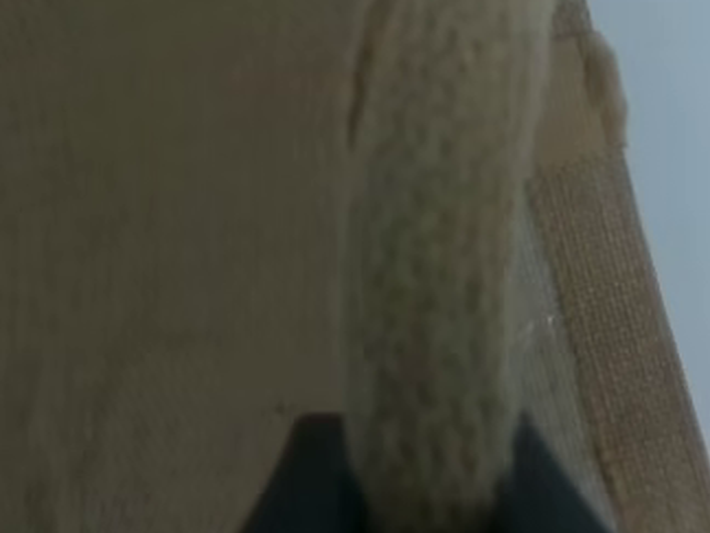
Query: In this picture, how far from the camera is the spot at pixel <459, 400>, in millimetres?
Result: About 98 mm.
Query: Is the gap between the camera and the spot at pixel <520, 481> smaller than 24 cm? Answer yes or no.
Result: Yes
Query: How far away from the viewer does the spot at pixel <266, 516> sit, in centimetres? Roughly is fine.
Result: The camera is 10 cm from the spot at pixel <266, 516>.
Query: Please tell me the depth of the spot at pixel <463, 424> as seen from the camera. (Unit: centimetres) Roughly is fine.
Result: Around 10 cm.
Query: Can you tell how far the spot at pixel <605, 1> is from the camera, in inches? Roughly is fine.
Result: Depth: 14 in.
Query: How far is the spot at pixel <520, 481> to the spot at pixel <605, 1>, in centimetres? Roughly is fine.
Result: About 27 cm.
